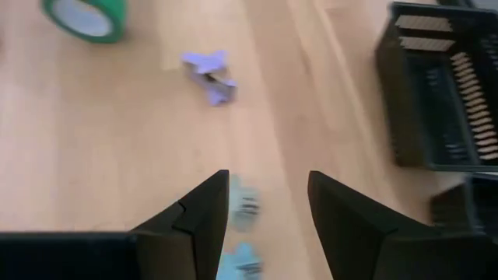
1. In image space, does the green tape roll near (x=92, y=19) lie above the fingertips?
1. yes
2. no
1
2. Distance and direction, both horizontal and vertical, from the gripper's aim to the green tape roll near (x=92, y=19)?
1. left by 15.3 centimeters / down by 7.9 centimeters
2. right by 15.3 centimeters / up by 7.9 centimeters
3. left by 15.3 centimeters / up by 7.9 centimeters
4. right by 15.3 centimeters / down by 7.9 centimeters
3
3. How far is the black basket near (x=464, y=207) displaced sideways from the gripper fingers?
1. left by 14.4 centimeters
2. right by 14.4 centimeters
2
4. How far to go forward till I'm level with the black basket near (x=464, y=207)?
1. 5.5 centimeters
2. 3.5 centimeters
1
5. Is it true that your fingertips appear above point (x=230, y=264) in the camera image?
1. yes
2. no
1
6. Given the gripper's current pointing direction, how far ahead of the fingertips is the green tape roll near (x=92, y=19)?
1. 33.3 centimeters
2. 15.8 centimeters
2
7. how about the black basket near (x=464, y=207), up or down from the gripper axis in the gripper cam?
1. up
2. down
2
